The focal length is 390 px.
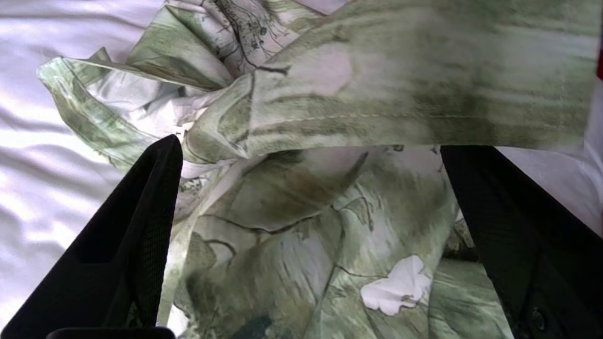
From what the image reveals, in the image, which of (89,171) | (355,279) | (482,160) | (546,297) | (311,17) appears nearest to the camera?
(546,297)

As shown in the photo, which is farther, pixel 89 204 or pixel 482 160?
pixel 89 204

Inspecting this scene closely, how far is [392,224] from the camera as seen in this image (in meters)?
0.217

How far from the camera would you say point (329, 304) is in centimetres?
24.4

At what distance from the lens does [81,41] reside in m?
0.329

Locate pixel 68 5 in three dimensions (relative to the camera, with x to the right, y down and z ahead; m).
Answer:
(-0.219, -0.153, 0.344)

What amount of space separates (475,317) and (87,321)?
0.901 ft

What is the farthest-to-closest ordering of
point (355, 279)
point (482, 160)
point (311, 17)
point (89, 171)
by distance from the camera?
point (311, 17) > point (89, 171) > point (355, 279) > point (482, 160)

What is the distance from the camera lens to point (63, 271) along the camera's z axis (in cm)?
7.9

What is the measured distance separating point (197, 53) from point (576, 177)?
37.5 centimetres

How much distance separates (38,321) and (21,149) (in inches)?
10.74

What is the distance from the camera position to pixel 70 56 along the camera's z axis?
1.049 feet

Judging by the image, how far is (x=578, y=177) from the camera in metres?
0.395

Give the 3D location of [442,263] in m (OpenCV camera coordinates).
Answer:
(0.100, 0.068, 0.288)

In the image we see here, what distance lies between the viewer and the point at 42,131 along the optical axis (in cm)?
29.1

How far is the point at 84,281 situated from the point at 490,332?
0.279 m

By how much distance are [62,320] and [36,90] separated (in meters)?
0.303

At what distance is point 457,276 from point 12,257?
0.308 m

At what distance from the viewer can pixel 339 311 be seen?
0.246 m

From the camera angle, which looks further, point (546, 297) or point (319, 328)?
point (319, 328)

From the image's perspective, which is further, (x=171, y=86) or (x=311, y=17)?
(x=311, y=17)

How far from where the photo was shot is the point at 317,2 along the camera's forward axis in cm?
42.3

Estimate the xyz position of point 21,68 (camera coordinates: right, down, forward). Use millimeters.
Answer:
(-234, -84, 306)
